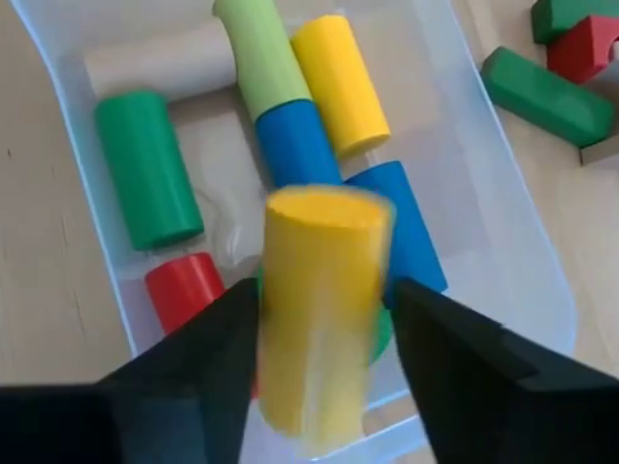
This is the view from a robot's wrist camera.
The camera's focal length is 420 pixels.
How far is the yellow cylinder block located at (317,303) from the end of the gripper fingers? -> 1.0 inches.
